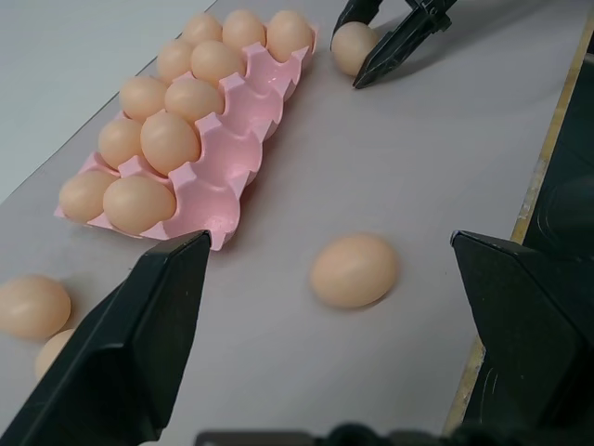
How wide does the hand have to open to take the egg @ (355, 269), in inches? About 1.9 in.
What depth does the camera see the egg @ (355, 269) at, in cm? About 18.3 cm.
